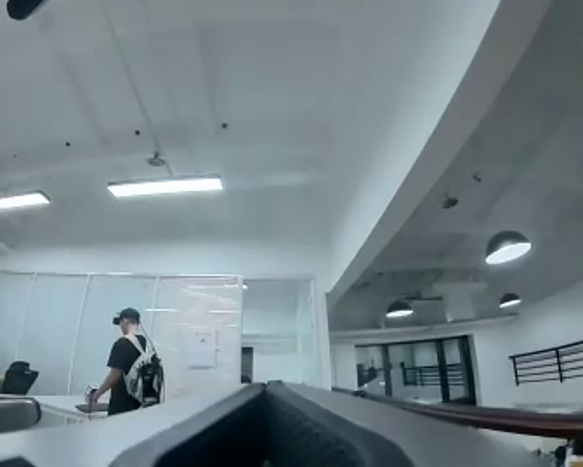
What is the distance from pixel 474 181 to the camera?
3271 mm

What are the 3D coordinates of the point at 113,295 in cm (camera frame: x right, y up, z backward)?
(-247.0, -84.4, -309.9)

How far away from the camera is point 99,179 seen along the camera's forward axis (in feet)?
10.627

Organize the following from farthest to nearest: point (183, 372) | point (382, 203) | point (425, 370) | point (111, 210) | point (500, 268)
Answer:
point (425, 370)
point (500, 268)
point (111, 210)
point (183, 372)
point (382, 203)

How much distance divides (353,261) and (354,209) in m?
0.475

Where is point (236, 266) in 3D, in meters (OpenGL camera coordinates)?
(-0.735, -0.443, -3.460)

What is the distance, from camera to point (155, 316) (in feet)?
9.953

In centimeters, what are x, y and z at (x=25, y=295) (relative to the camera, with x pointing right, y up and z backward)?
(-423.8, -92.1, -290.1)

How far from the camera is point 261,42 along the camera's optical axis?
7.261 ft

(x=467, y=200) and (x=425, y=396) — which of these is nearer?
(x=467, y=200)

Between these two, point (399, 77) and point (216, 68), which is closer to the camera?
point (399, 77)

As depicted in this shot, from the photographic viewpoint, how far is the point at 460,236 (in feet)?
15.568

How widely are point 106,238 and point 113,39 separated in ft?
9.097

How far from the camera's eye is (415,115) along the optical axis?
1.293 m

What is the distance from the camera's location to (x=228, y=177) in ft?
11.876

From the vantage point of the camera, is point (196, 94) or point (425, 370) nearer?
point (196, 94)

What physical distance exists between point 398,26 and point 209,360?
358.4cm

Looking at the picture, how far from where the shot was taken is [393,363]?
21.335 ft

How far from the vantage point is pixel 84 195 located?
135.93 inches

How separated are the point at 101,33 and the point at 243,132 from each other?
6.160 ft

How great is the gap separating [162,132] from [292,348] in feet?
16.488

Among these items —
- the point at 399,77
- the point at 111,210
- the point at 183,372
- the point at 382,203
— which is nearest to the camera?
the point at 399,77

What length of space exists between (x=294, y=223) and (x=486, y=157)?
2.683m
